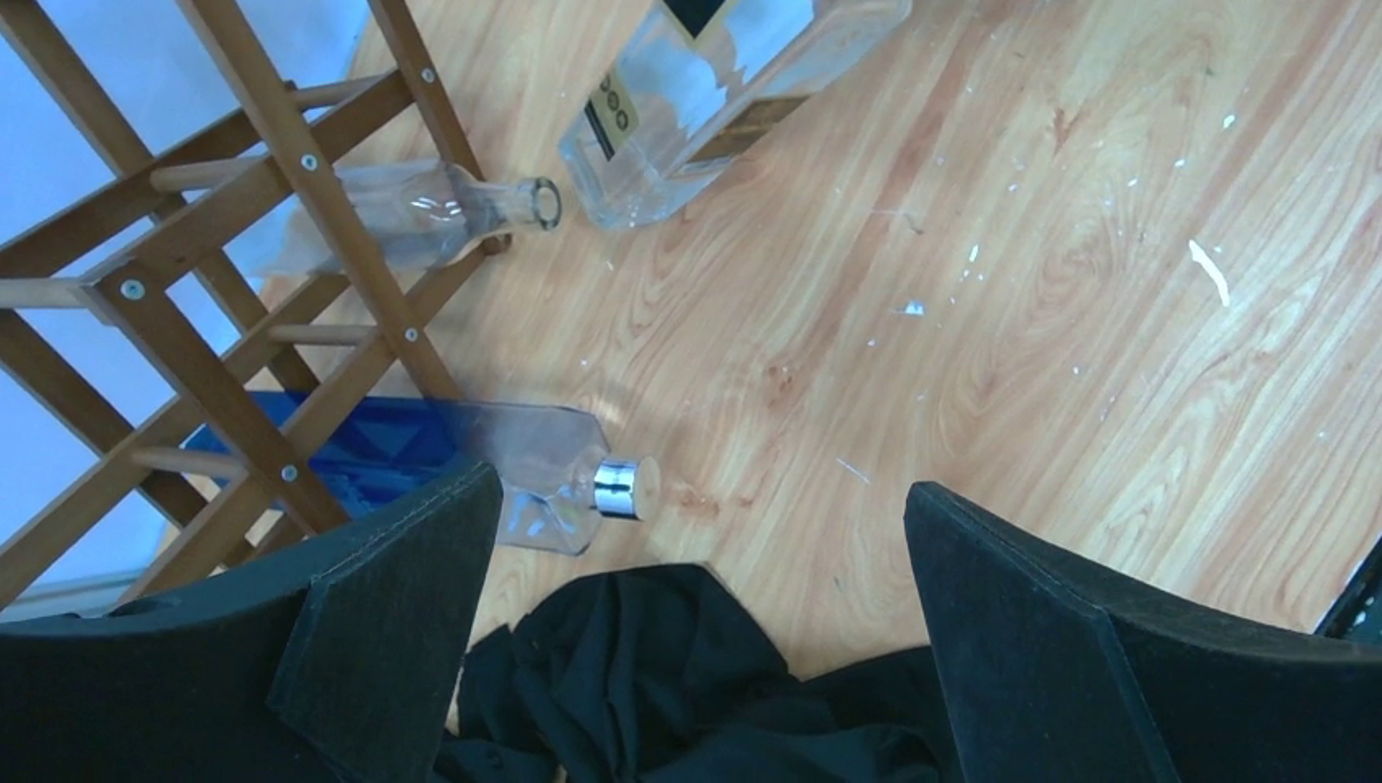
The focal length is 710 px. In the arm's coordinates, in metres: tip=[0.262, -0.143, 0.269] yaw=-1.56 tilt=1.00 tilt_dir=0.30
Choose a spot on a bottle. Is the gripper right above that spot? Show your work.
Bottle: at (722, 64)
Spot straight below the gripper: (895, 467)
Offset right in the image ≈ -0.052 m
Offset up in the image ≈ 0.172 m
Image right, in the arm's axes = (cos(yaw), sin(yaw)) = (cos(-1.56), sin(-1.56)) = (0.011, -1.000)
Image up, in the arm's axes = (-sin(yaw), cos(yaw)) = (1.000, 0.011)
Move = offset right × image right + offset up × image up = -0.052 × (0.011, -1.000) + 0.172 × (1.000, 0.011) = (0.171, 0.054) m
Target = tip + move = (0.262, -0.143) + (0.171, 0.054) = (0.433, -0.089) m
Length of the move = √(0.171² + 0.054²) = 0.179 m
Lined up (within 0.02 m)? 0.179 ≥ 0.02, so no
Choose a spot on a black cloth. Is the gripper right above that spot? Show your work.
Black cloth: at (636, 685)
Spot straight below the gripper: (895, 467)
Offset right in the image ≈ -0.123 m
Offset up in the image ≈ -0.119 m
Image right, in the arm's axes = (cos(yaw), sin(yaw)) = (cos(-1.56), sin(-1.56)) = (0.011, -1.000)
Image up, in the arm's axes = (-sin(yaw), cos(yaw)) = (1.000, 0.011)
Move = offset right × image right + offset up × image up = -0.123 × (0.011, -1.000) + (-0.119) × (1.000, 0.011) = (-0.120, 0.122) m
Target = tip + move = (0.262, -0.143) + (-0.120, 0.122) = (0.142, -0.021) m
Length of the move = √((-0.120)² + 0.122²) = 0.171 m
Lined up (within 0.02 m)? 0.171 ≥ 0.02, so no
